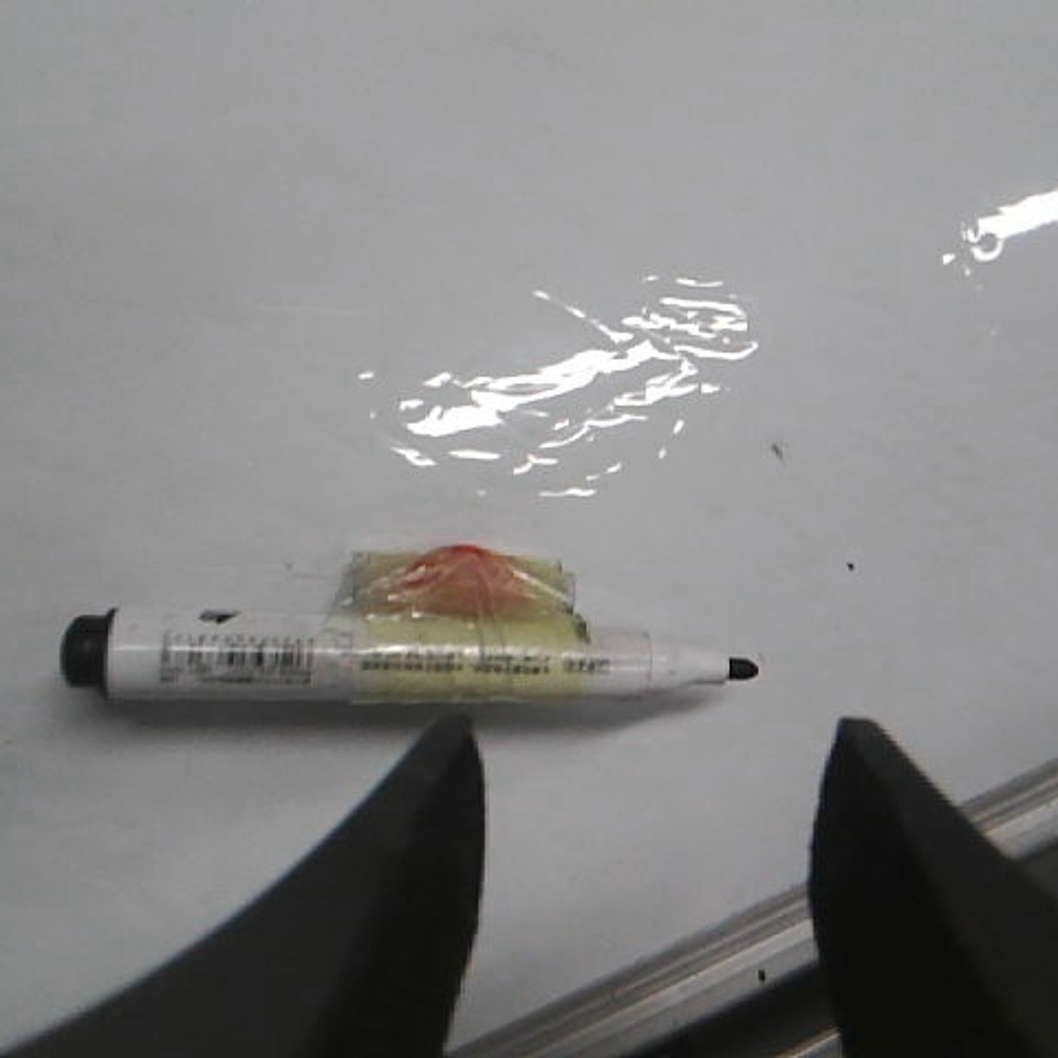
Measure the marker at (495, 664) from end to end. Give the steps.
Physical size ≈ 13.0 cm
Opposite edges: (62, 651), (756, 672)
Size in pixels = sqrt((756 - 62)^2 + (672 - 651)^2) = 694 px
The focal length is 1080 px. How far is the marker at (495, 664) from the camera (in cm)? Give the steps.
Depth = focal length * physical size / size in pixels = 1080 * 13.0 / 694 = 20.2 cm
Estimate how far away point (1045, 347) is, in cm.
26.4
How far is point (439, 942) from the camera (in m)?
0.090
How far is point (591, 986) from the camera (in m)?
0.252
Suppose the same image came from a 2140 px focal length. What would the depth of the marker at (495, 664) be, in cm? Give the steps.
Depth = focal length * physical size / size in pixels = 2140 * 13.0 / 694 = 40.1 cm
